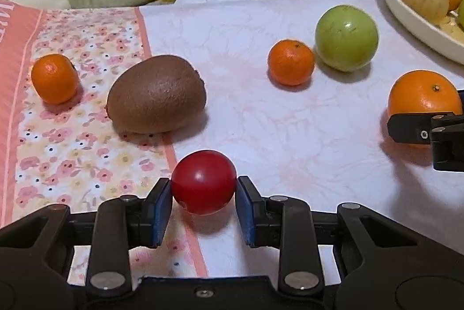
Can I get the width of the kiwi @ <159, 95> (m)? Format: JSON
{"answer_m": 0.061}

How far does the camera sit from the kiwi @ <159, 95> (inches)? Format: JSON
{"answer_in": 7.7}

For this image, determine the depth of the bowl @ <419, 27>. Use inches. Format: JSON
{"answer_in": 10.9}

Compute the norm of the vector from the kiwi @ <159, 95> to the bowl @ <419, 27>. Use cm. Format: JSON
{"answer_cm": 26.9}

